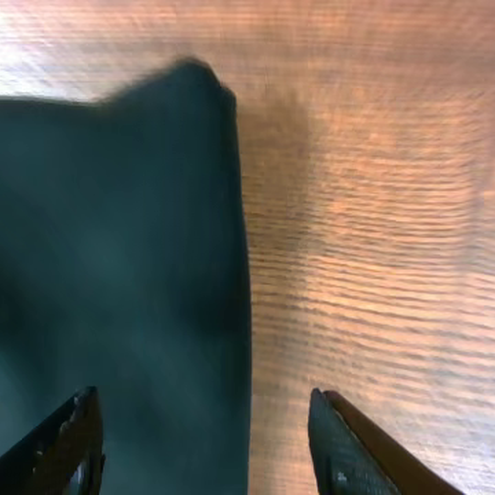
> left/right distance from the fingertips to the black fabric at (x=14, y=253)
Should be 7.2 cm left.
> wrist camera vertical offset from the gripper axis to the black fabric at (x=14, y=253)
Target offset 0.3 cm up.
> remaining gripper advance to the black fabric at (x=14, y=253)?
7.1 cm more.
